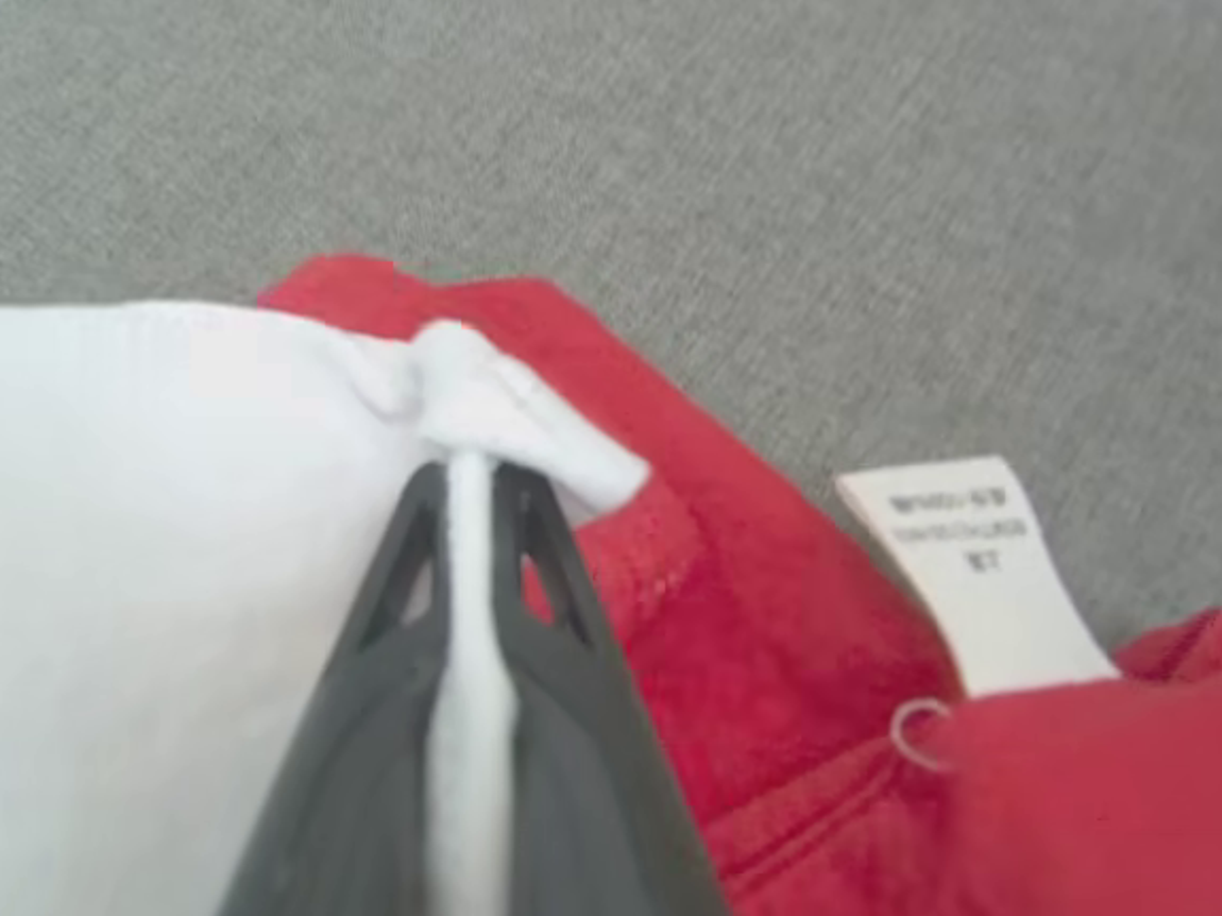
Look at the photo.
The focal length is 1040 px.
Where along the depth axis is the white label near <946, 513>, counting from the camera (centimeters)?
12.6 cm.

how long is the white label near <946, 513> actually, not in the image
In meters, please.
0.029 m.

